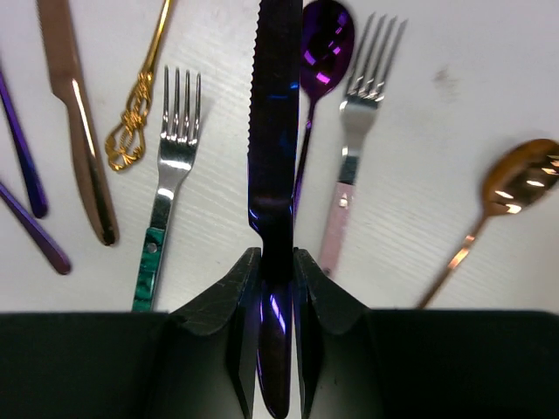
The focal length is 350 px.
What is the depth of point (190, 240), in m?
0.228
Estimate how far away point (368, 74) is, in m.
0.217
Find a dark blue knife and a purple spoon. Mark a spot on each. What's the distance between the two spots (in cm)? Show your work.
Dark blue knife: at (274, 99), depth ≈ 12.4 cm
Purple spoon: at (328, 30), depth ≈ 19.7 cm
Gap in the image plane ≈ 7.1 cm
Depth gap = 19.7 − 12.4 = 7.3 cm
Straight-line distance = √(gap in the image plane² + depth gap²) = √(7.1² + 7.3²) = 10.2 cm
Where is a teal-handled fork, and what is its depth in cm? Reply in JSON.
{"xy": [177, 144], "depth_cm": 22.2}
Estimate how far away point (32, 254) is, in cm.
22.8
